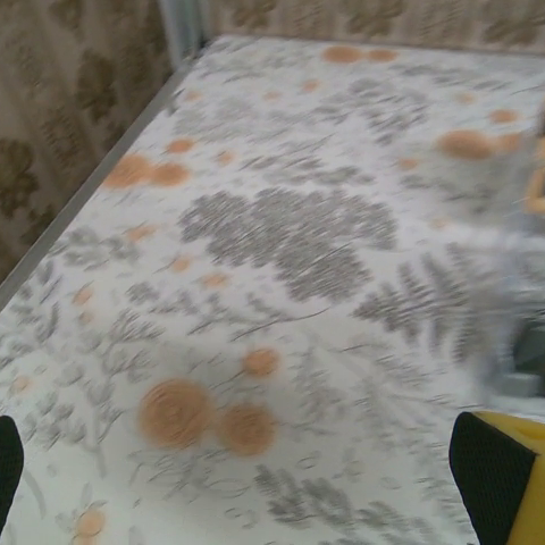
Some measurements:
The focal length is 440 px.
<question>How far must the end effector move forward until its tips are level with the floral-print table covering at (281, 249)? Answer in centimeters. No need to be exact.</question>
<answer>The floral-print table covering at (281, 249): 21 cm.</answer>
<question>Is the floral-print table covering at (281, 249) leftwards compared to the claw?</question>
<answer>no</answer>
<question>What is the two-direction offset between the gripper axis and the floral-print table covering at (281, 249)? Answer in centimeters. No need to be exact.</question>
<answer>It's 4 cm to the right and 5 cm down.</answer>
